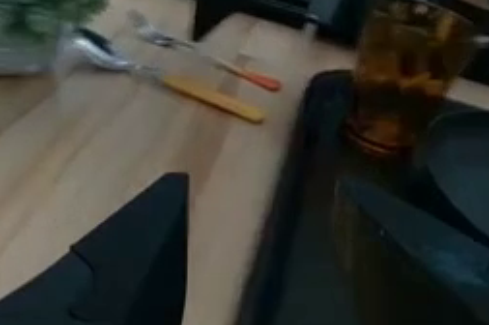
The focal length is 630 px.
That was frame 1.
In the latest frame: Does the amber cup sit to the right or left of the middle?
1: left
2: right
2
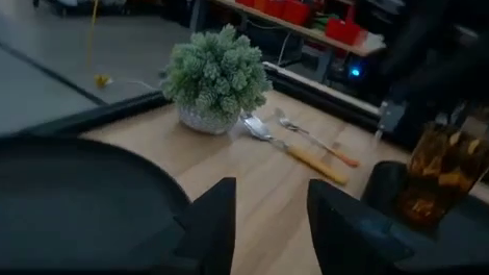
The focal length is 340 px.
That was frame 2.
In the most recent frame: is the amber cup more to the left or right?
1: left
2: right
2
